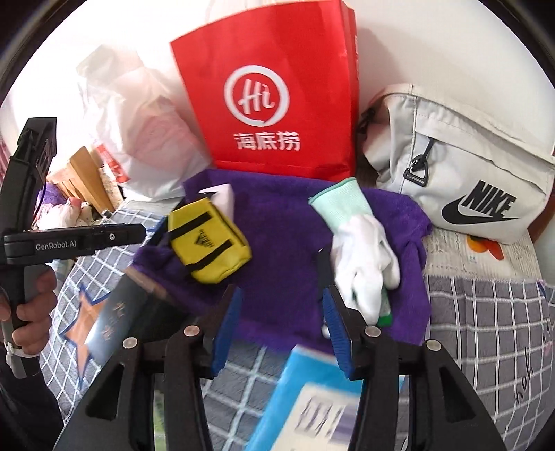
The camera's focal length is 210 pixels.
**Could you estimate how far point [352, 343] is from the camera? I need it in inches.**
Estimated at 2.7 in.

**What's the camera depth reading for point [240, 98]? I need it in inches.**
Roughly 8.9 in from the viewpoint.

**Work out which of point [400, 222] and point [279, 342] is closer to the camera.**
point [279, 342]

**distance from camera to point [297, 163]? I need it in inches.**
11.0 in.

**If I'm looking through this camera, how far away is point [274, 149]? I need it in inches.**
Depth: 10.8 in.

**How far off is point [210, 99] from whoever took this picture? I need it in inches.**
About 9.3 in.

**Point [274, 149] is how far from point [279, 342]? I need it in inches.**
Close to 9.3 in.

